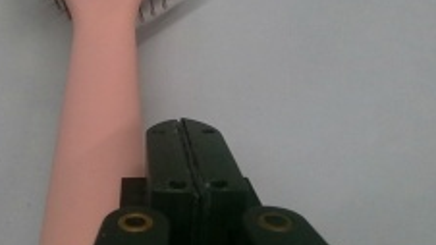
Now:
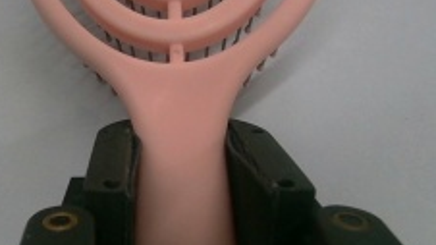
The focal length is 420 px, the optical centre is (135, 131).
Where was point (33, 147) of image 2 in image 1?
[7, 51]
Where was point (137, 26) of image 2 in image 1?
out of view
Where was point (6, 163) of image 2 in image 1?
out of view
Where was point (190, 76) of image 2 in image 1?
out of view
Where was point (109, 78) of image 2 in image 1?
out of view
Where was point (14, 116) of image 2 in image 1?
out of view
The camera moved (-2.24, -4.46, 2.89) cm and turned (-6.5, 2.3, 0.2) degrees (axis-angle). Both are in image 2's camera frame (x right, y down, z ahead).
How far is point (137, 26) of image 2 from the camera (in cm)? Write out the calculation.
Same point in image 1: out of view, so can't triangulate
Depth: about 8.1 cm
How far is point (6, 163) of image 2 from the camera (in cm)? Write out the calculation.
Same point in image 1: out of view, so can't triangulate
Depth: about 11.4 cm
